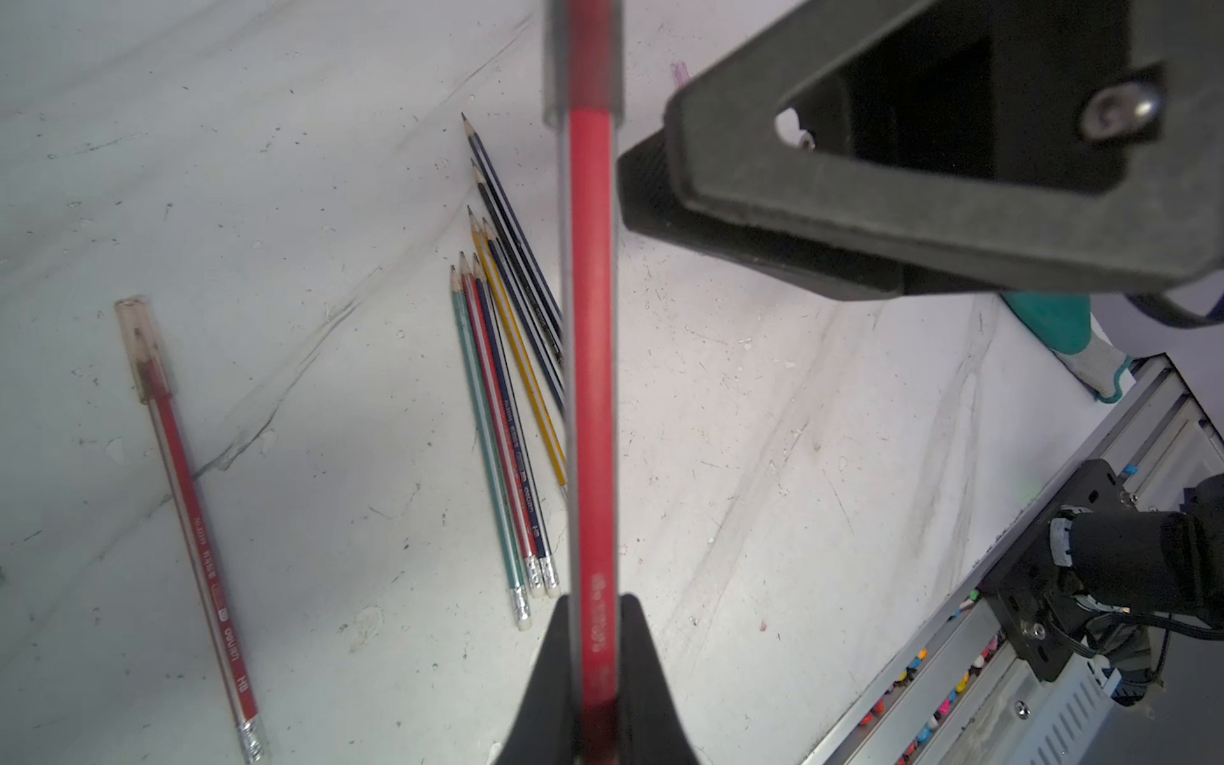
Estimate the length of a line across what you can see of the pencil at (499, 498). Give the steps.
Real size ≈ 18.9 cm
Edge pixels: (453, 266), (525, 629)
Size in the image = sqrt((525 - 453)^2 + (629 - 266)^2) = 370 px
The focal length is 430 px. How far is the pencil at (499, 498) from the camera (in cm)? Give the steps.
Depth = focal length * real size / size in the image = 430 * 18.9 / 370 = 22.0 cm
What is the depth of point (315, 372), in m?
0.220
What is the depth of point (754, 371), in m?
0.303
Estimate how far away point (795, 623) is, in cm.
26.2
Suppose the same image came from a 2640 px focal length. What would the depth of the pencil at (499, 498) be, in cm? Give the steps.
Depth = focal length * real size / size in the image = 2640 * 18.9 / 370 = 134.9 cm
